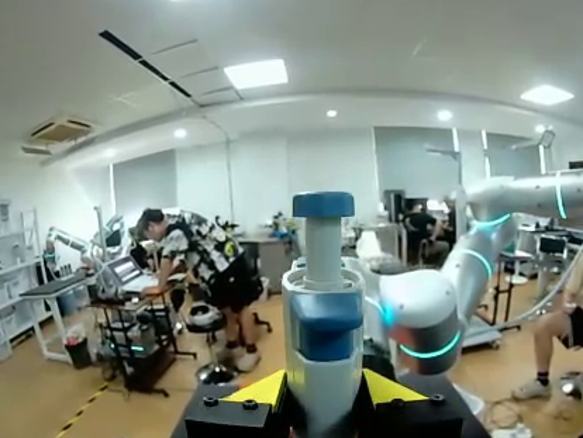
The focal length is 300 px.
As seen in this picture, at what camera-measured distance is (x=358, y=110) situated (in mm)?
4179

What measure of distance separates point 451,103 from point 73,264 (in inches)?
227.58

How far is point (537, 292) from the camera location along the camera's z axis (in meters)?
2.737

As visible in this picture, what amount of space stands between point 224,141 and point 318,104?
85.27 inches

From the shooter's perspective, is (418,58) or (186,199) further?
(186,199)

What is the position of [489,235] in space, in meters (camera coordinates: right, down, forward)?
(0.424, 0.024, 0.544)

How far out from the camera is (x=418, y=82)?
10.680ft

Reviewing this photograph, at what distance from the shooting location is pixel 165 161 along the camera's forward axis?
5453mm

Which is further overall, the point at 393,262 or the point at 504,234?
the point at 393,262

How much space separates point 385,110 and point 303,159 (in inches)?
67.55

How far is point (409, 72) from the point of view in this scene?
2.974 meters

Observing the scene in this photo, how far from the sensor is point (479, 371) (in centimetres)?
158.5

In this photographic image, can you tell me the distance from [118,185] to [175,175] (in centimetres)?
137.5

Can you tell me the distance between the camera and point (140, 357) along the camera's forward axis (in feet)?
6.922

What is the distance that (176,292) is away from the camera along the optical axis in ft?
6.785

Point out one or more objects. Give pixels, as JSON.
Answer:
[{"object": "pipette", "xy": [324, 333]}]

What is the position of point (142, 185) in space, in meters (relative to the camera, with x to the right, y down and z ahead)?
(-2.993, -0.755, 5.497)

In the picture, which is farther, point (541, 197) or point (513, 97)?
point (513, 97)
